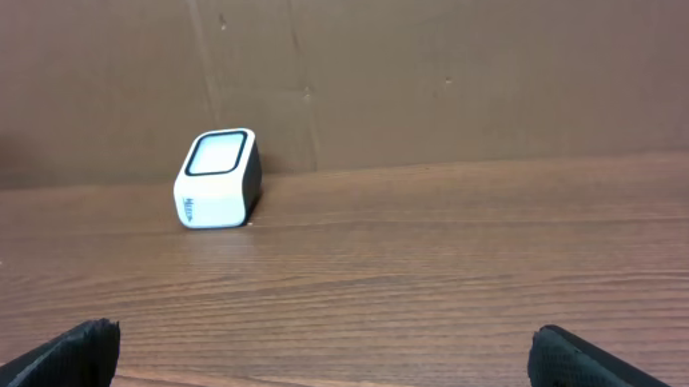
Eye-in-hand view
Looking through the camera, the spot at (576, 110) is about 557mm away.
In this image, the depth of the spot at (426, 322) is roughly 350mm.
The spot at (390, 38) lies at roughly 551mm from the camera.
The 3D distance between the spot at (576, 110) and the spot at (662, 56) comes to 104mm.
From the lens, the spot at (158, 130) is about 667mm away.
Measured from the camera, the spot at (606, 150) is 575mm away.
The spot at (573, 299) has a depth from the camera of 353mm.
